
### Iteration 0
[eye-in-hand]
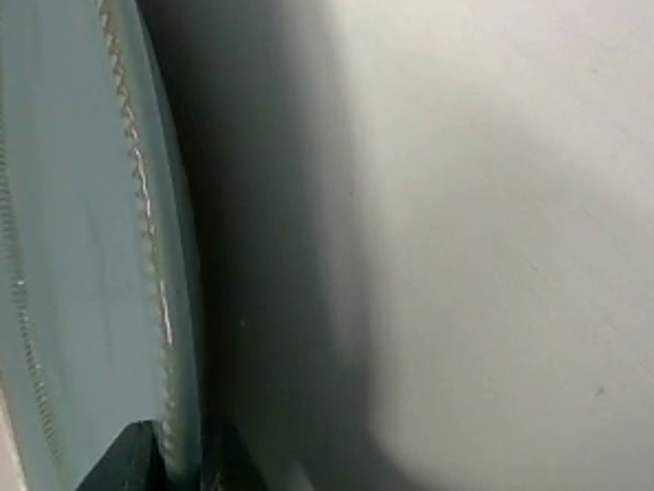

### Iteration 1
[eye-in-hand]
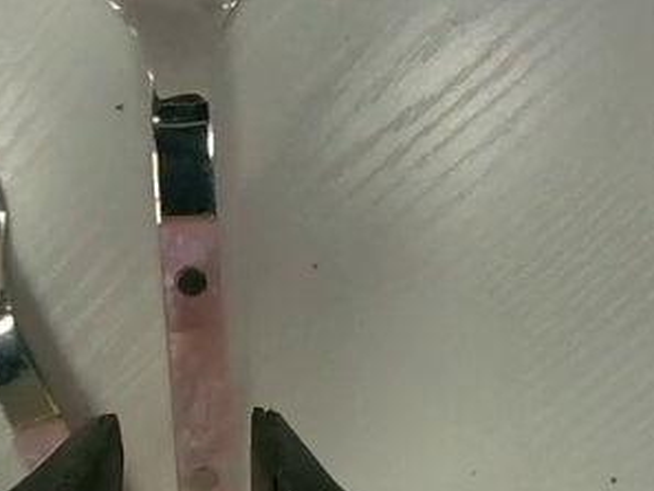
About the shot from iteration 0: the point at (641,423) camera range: 8.3 cm
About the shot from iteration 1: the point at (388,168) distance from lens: 17.7 cm
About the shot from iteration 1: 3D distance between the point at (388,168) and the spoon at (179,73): 4.5 cm
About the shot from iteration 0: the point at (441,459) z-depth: 11.0 cm
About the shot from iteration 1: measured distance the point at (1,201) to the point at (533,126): 10.6 cm
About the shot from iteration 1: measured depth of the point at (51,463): 11.2 cm
